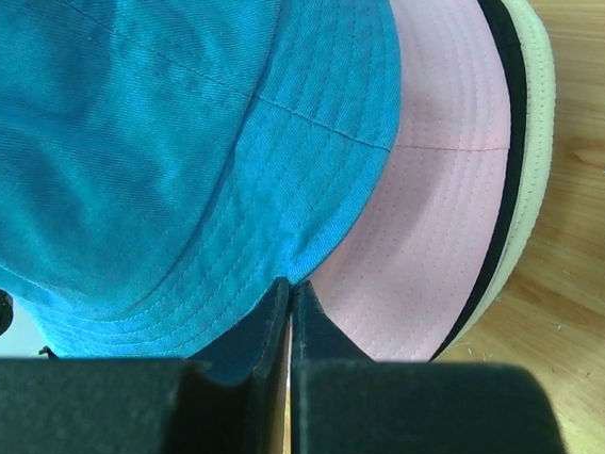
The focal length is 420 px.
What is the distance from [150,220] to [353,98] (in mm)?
94

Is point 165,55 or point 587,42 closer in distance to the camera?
point 165,55

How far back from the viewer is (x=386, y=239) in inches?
6.83

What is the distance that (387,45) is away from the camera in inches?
6.71

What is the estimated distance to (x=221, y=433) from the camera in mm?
47

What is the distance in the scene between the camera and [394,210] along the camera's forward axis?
0.566 feet

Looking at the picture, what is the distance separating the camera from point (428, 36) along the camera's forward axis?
0.613 feet

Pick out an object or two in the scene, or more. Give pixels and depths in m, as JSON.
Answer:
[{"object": "cream brim", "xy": [533, 142], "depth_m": 0.174}, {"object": "pink hat", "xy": [431, 217], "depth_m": 0.173}, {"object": "blue hat", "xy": [134, 142], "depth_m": 0.166}]

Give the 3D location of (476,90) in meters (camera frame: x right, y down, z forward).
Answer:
(0.076, -0.059, 0.178)

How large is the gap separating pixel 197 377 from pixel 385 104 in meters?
0.146

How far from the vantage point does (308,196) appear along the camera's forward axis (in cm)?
15.9

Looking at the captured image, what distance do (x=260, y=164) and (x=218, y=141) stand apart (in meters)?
0.019

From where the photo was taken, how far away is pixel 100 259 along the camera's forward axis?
0.170m

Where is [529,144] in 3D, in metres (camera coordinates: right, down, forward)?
(0.097, -0.035, 0.174)

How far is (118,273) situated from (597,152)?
0.277 meters

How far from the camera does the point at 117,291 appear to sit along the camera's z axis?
0.563 ft

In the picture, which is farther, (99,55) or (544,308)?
(544,308)

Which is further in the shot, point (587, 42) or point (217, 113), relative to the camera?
point (587, 42)
